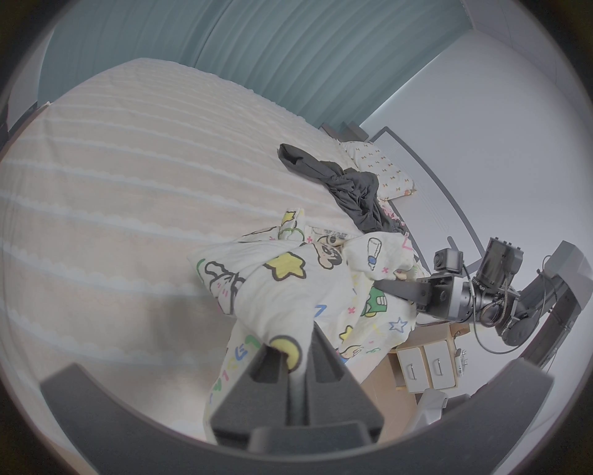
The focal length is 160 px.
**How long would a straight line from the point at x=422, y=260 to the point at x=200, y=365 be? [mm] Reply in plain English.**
It's about 1371 millimetres.

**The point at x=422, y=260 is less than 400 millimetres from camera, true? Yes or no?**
No

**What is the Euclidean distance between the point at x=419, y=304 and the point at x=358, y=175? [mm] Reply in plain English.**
Roughly 478 millimetres.

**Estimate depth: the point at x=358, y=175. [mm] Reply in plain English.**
About 524 millimetres.

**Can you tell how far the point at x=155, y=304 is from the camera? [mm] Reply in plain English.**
I'd estimate 126 millimetres.

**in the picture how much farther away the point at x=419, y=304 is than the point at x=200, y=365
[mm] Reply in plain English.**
Around 38 millimetres deeper.

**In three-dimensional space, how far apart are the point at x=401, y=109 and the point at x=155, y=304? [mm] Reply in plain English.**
About 2096 millimetres.

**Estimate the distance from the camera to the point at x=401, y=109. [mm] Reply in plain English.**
Looks like 1156 millimetres.

